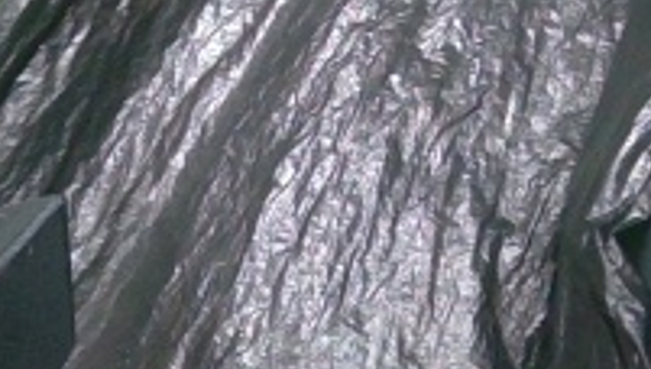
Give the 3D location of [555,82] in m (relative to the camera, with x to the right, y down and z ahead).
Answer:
(0.044, -0.019, 0.138)

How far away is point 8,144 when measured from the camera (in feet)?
0.51

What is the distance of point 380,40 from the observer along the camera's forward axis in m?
0.15

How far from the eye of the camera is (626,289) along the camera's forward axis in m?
0.10

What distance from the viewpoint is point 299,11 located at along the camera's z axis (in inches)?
6.33

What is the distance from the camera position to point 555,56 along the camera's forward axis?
0.462ft

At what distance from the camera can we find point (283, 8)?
6.39 inches

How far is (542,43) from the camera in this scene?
0.468ft

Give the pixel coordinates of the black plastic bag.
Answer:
(354, 163)

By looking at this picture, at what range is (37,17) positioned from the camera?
16.0 cm
